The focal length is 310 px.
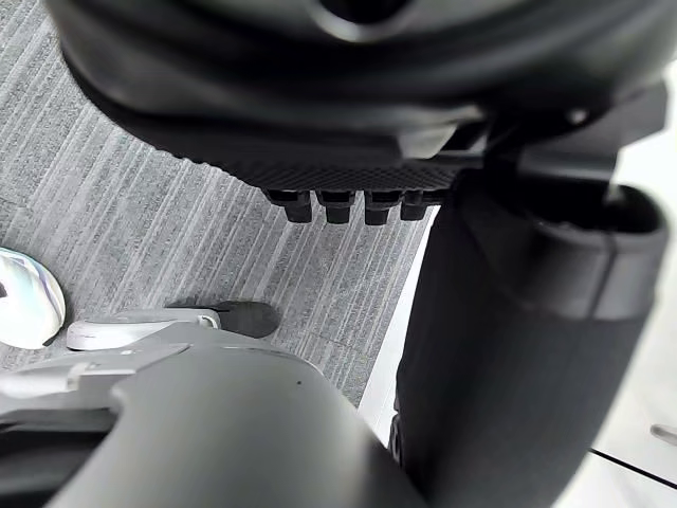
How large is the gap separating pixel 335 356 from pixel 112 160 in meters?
0.52

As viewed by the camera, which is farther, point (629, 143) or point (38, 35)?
point (38, 35)

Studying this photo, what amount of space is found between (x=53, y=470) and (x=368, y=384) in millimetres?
610

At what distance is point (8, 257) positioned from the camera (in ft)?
1.52

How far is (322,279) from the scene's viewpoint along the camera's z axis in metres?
0.62

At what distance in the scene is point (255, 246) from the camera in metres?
0.58

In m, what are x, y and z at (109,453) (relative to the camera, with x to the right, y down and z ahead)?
(-0.053, 0.040, 0.067)

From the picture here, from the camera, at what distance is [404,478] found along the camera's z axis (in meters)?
0.07

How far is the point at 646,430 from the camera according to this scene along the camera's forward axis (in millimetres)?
242

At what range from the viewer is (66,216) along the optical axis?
49.4 centimetres

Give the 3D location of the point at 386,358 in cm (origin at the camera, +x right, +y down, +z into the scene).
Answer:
(6.5, 17.9, 62.6)

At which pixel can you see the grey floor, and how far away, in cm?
(159, 213), 53.6 cm

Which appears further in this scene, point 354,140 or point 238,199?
point 238,199

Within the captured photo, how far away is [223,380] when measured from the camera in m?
0.09

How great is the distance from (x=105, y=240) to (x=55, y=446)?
55.7cm

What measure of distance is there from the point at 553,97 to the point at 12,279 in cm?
68.9

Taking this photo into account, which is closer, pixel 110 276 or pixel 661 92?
pixel 661 92

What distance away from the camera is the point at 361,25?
0.137 feet
